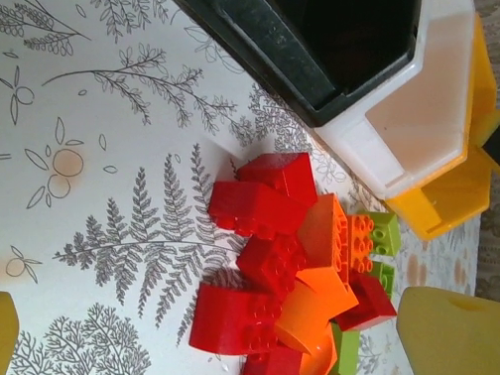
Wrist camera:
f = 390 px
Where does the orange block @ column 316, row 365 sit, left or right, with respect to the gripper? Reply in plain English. Should be right.
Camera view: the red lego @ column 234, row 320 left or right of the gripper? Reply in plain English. My answer: right.
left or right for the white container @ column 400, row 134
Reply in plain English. Right, that's it.
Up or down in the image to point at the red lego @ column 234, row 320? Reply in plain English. I'd say down.
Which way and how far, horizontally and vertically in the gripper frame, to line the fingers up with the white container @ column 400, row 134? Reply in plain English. Shift 165mm right and 45mm down.
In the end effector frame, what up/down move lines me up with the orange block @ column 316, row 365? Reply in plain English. About 166mm down.
